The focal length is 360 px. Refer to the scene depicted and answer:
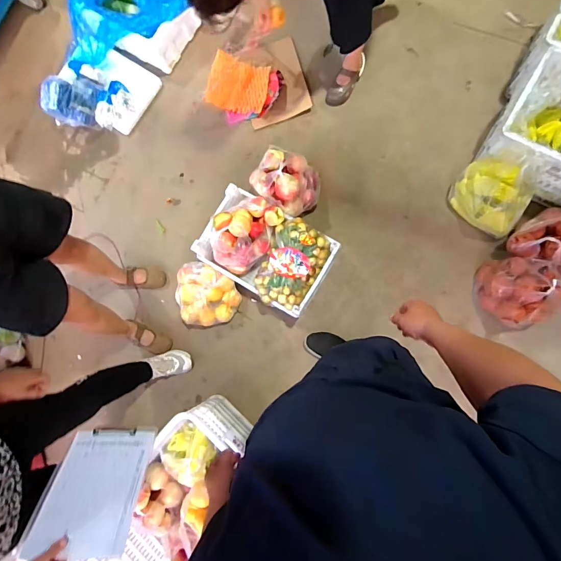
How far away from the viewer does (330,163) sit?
1472 mm

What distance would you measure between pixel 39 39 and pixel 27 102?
29.4 centimetres

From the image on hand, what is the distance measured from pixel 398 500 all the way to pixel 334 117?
4.909 ft

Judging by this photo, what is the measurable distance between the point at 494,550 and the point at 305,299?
3.700ft

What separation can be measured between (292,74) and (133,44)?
67.5 centimetres

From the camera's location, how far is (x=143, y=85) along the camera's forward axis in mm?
1565

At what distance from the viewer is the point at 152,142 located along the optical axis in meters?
1.566

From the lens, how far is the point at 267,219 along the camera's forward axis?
1.354 m

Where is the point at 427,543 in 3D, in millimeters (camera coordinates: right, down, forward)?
(80, 143, 194)

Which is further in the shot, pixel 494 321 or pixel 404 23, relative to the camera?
pixel 404 23

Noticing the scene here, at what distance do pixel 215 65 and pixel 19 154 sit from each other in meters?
0.989

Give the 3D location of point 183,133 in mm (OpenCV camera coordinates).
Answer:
(-411, -620, 1527)

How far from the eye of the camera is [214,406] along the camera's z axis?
1.233m

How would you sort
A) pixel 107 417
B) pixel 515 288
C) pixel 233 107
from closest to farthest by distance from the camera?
pixel 515 288 → pixel 107 417 → pixel 233 107

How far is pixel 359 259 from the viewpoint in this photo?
4.702ft

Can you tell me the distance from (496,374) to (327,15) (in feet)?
4.997

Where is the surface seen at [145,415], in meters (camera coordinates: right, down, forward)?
(-0.550, 0.549, 1.430)

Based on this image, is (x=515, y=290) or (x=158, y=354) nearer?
(x=515, y=290)

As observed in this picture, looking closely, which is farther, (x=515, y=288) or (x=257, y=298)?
(x=257, y=298)

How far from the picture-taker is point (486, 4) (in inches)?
57.48

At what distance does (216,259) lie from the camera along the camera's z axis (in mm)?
1356

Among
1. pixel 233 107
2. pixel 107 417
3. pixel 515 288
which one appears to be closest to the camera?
pixel 515 288

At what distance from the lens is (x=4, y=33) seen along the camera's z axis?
1619 mm
